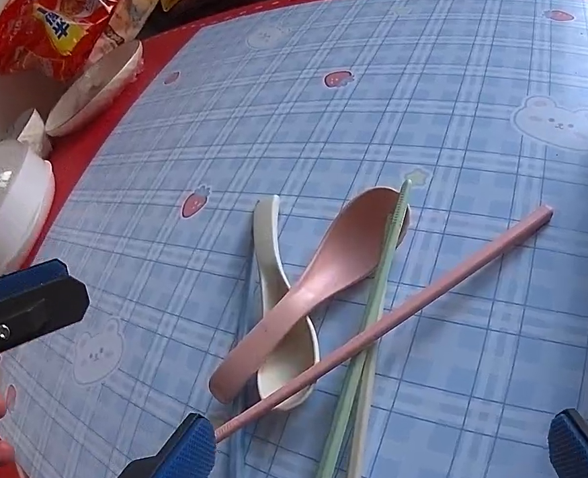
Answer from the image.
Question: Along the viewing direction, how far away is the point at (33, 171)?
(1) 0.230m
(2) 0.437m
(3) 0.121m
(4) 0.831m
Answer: (2) 0.437m

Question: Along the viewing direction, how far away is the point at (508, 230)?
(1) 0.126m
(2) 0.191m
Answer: (2) 0.191m

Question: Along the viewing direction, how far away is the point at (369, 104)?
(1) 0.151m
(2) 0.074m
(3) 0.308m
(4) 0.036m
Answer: (3) 0.308m

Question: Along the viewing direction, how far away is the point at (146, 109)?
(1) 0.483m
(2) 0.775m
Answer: (1) 0.483m

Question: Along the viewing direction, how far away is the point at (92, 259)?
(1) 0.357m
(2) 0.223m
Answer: (1) 0.357m

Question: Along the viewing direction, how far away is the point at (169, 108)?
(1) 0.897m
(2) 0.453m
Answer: (2) 0.453m

